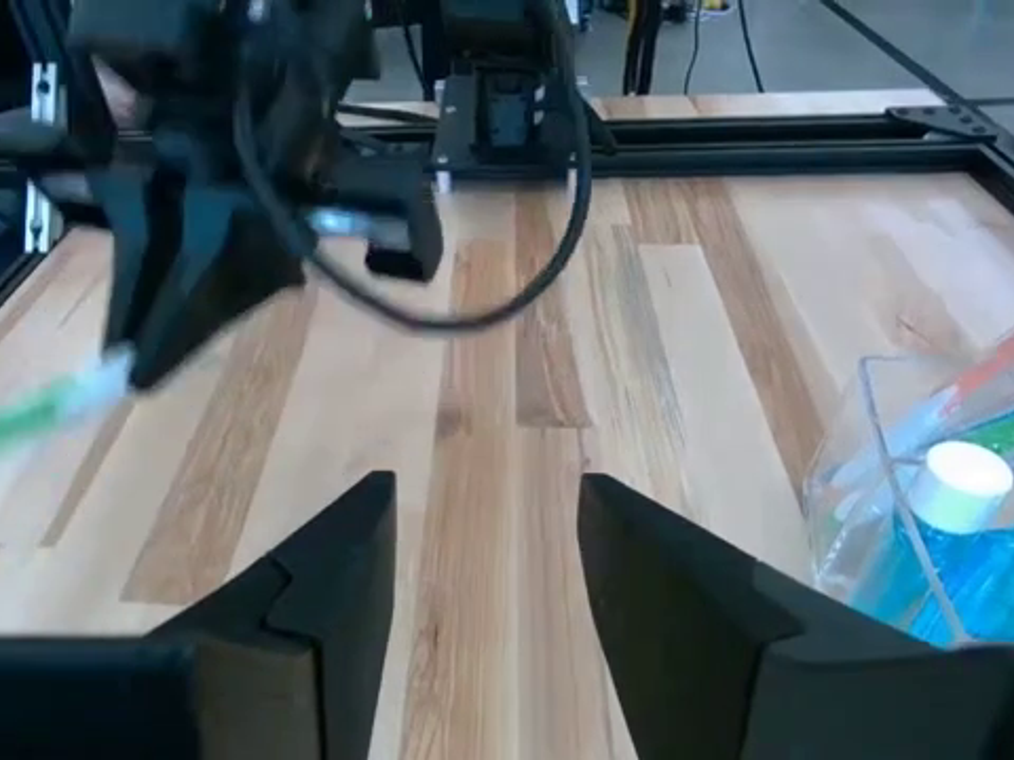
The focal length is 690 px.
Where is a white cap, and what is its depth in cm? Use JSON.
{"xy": [964, 478], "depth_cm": 21.0}
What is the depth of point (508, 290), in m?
0.46
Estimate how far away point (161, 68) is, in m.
0.23
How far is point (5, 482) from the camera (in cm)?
36.1
